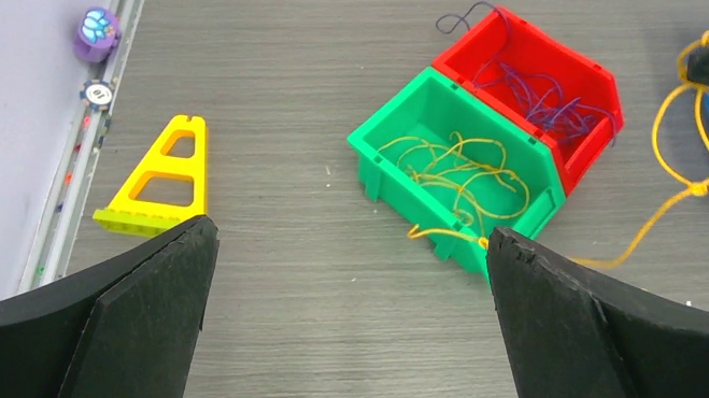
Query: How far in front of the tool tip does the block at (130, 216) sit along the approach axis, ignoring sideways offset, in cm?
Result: 16.7 cm in the pointing direction.
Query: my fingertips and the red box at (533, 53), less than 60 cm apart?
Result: yep
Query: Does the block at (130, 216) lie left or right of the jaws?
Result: I'd say left.
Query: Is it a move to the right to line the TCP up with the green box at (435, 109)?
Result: yep
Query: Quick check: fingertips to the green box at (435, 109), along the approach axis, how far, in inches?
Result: 11.0 in along the approach axis.
